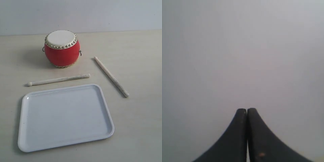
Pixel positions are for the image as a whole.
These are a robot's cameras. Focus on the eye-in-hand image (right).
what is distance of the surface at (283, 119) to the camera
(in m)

roughly 0.570 meters

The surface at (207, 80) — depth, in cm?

roughly 51.8 centimeters

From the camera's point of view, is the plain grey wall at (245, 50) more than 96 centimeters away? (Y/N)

N

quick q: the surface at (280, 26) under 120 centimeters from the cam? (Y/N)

Y

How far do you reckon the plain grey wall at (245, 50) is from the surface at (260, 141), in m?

roughly 0.446 meters

